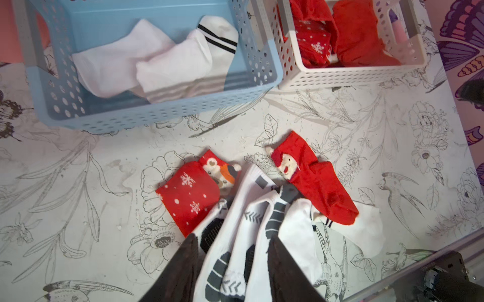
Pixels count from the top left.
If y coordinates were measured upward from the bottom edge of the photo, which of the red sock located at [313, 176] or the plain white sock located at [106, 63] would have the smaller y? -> the red sock
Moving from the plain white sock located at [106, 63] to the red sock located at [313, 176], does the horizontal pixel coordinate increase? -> yes
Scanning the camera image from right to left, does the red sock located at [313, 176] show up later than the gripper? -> no
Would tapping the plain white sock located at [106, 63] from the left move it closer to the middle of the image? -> yes
